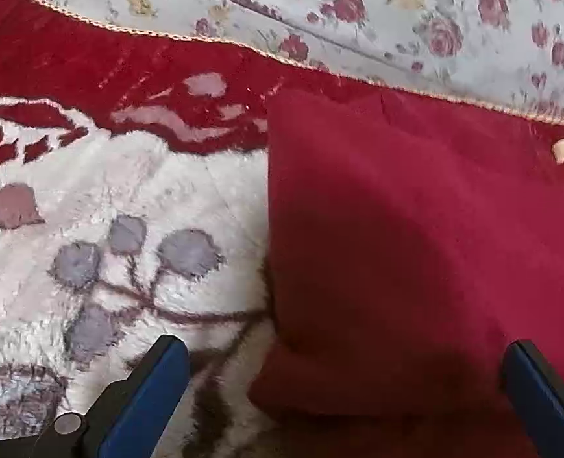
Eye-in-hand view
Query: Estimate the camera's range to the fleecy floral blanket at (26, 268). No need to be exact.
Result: 16 centimetres
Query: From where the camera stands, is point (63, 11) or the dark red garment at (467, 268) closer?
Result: The dark red garment at (467, 268)
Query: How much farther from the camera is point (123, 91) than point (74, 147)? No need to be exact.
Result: 4 centimetres
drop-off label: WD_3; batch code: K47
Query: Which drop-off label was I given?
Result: WD_3
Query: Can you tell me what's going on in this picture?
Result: A gripper with two dark blue-and-black fingers is poised over a piece of dark red fabric lying on a fleecy, flower-patterned blanket.
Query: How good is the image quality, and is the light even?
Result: It's a little soft, with a shadow falling over part of the scene.
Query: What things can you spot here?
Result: Dark red fabric, a plush patterned blanket, a pale floral cloth and two gripper fingers.
